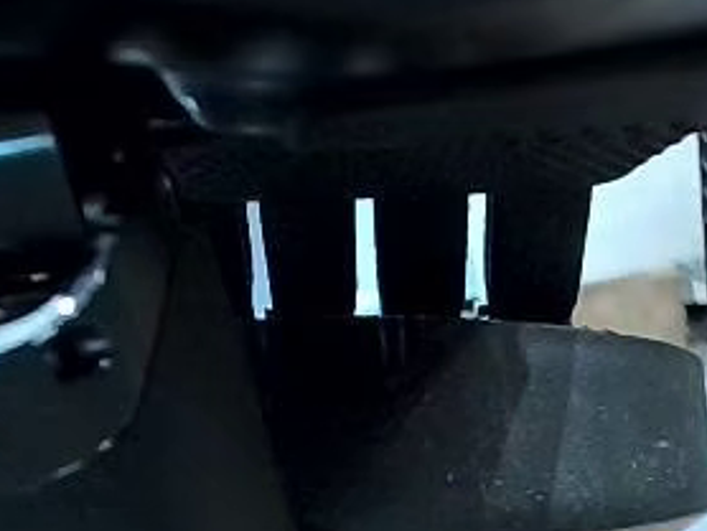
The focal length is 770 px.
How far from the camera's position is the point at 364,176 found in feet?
0.315

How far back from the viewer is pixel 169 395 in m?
0.064

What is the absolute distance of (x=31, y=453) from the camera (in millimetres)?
60

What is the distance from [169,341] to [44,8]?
0.087 feet

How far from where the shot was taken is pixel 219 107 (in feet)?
0.204

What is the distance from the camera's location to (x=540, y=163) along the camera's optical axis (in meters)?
0.092

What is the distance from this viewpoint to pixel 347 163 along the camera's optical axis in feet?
0.301

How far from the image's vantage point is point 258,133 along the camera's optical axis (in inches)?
2.63

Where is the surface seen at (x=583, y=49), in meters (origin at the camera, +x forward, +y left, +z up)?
(0.060, -0.017, 0.015)

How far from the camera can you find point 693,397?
0.407 feet

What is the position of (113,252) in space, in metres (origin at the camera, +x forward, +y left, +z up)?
(0.063, 0.020, 0.001)

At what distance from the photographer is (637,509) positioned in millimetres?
107

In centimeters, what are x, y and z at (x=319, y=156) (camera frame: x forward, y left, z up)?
(9.0, 0.4, 1.2)

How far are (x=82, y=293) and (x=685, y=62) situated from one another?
0.050 metres
